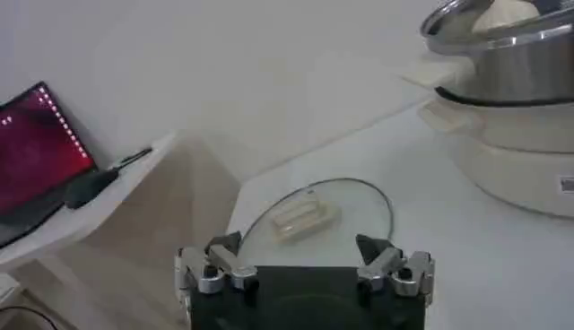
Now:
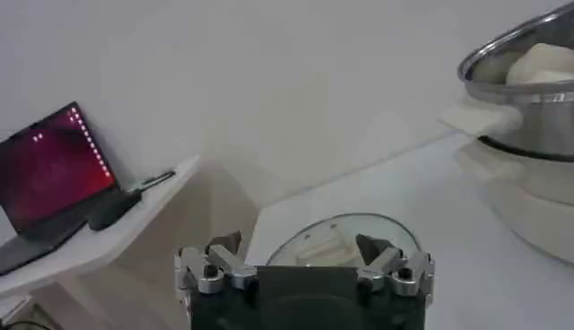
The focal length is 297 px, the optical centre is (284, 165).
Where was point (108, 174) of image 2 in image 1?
[84, 155]
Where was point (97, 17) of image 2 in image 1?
out of view
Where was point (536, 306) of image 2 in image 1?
[491, 248]
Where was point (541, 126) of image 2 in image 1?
[492, 74]
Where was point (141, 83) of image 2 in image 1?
[110, 59]
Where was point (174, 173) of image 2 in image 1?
[151, 149]
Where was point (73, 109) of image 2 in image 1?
[41, 90]
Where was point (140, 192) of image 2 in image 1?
[117, 170]
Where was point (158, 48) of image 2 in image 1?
[124, 21]
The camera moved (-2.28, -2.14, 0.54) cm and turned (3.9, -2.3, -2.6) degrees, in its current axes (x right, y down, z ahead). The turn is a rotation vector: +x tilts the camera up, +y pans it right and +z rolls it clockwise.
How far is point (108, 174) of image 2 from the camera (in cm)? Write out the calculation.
In image 1: (84, 155)
Lens distortion: small
Without the rotation = (84, 155) rotated by (-3.9, 2.3, 2.6) degrees = (101, 167)
Parallax in x = 101 - 108 = -7 px, too small to triangulate
Depth ≈ 79.7 cm
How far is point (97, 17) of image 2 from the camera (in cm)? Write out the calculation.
In image 1: out of view, so can't triangulate
Depth ≈ 68.8 cm
